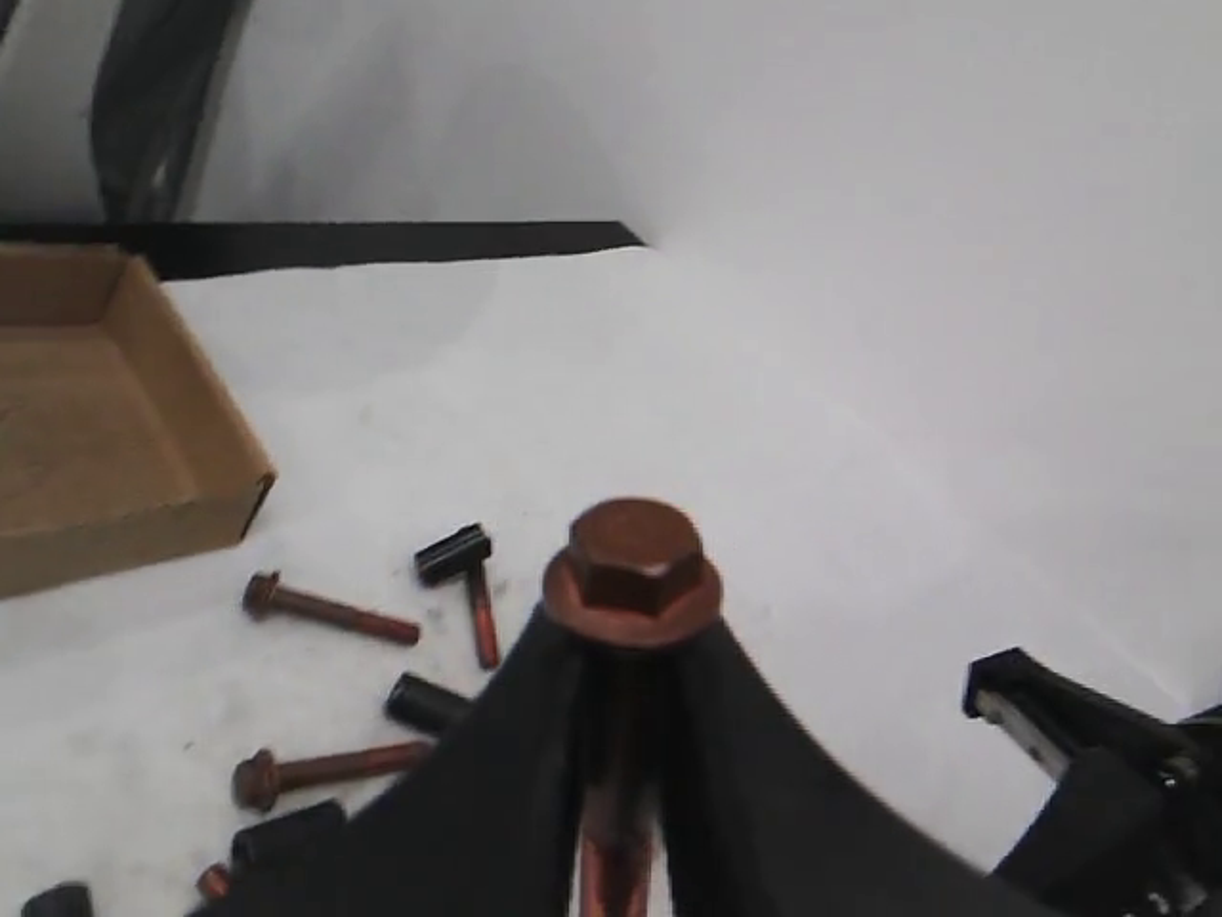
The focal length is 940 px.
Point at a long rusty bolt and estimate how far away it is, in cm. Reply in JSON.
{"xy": [264, 597], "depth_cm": 38.4}
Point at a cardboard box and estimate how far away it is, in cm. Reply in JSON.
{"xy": [134, 463], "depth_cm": 42.0}
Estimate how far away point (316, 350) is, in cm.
54.4
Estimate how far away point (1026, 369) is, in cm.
73.8
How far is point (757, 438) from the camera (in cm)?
71.7
